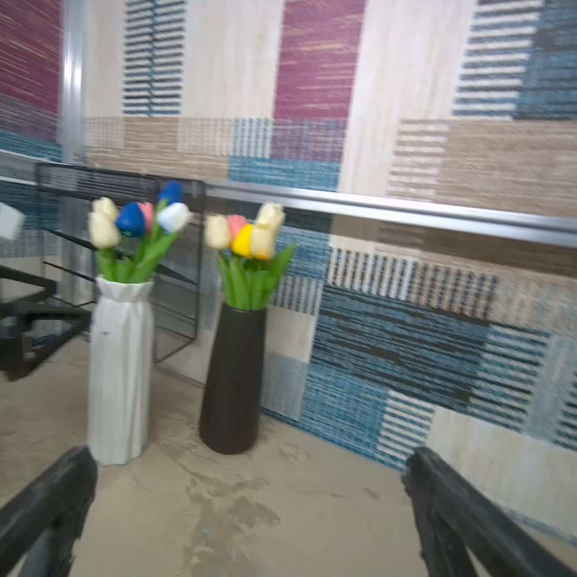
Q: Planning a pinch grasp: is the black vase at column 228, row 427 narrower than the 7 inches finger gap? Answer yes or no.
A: Yes
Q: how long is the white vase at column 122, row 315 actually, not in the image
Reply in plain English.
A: The estimate for the length of the white vase at column 122, row 315 is 9.4 inches.
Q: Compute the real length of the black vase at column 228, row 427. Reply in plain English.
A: At its longest, the black vase at column 228, row 427 measures roughly 8.3 inches.
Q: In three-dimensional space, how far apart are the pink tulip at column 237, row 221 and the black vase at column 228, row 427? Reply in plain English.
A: Taking depth into account, the pink tulip at column 237, row 221 and the black vase at column 228, row 427 are 11.3 inches apart.
